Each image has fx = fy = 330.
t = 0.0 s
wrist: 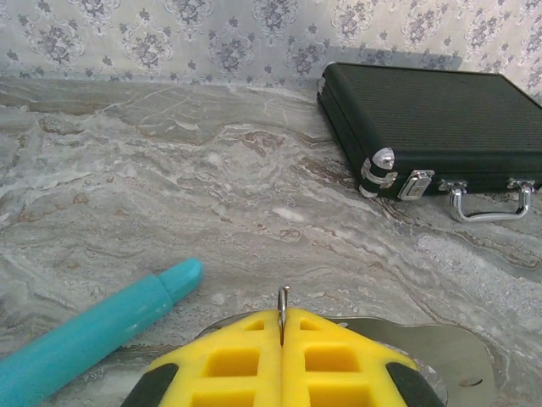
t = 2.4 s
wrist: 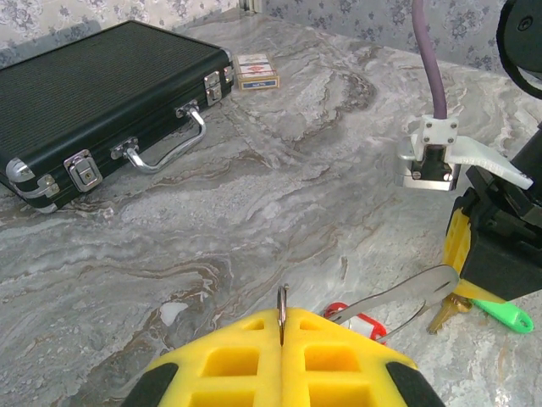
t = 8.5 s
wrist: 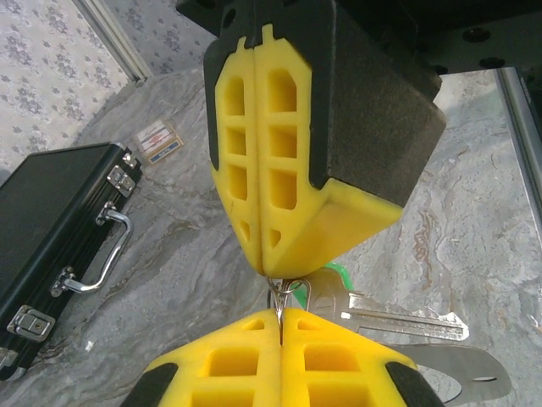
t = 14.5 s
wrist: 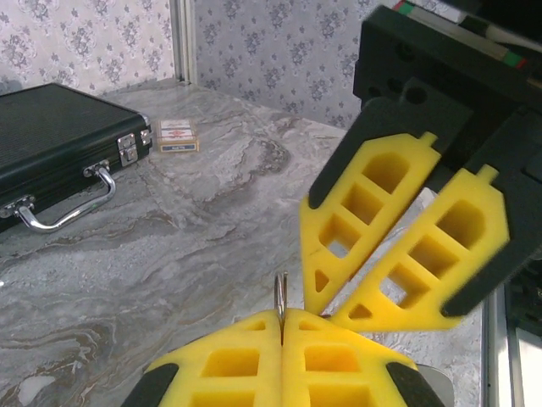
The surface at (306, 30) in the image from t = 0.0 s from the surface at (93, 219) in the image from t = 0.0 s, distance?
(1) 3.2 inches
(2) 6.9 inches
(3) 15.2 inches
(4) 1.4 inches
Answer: (3)
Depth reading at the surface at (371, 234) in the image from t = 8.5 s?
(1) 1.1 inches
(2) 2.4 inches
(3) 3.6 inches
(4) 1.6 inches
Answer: (3)
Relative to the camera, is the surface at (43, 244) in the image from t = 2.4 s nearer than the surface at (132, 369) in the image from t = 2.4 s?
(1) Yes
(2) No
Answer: (2)
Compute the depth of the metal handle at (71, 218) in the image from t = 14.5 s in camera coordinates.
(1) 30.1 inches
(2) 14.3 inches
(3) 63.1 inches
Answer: (2)
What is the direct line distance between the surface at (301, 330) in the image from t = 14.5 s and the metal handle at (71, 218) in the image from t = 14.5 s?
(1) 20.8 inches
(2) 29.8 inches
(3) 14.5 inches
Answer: (3)
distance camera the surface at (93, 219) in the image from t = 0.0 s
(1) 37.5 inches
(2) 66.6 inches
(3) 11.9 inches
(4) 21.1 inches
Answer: (3)
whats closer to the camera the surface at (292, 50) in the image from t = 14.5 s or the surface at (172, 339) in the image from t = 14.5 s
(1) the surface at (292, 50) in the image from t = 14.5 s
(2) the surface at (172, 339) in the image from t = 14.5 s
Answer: (2)
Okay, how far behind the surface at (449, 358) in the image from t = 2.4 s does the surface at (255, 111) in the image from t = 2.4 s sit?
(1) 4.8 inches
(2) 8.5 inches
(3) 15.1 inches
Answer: (2)
